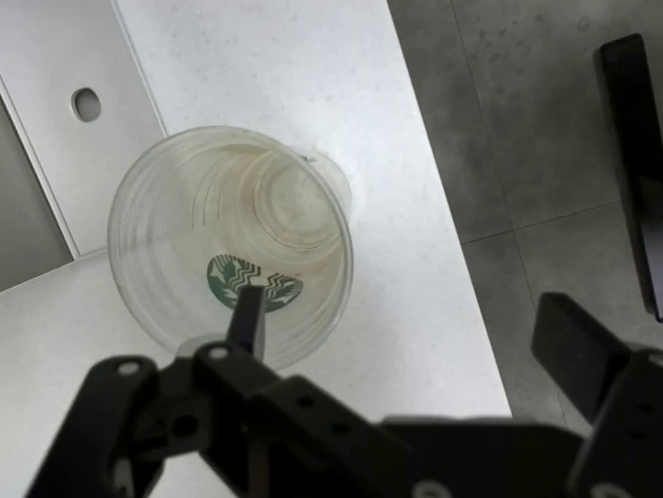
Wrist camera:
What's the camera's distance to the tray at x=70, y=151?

Somewhere near 31.6 centimeters.

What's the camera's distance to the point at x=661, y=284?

Somewhere near 109.9 centimeters.

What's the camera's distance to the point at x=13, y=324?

Somewhere near 38.7 centimeters.

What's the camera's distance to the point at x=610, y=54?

Somewhere near 100.4 centimeters.

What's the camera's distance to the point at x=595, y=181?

Somewhere near 110.5 centimeters.

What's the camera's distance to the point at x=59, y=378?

Somewhere near 39.4 centimeters.

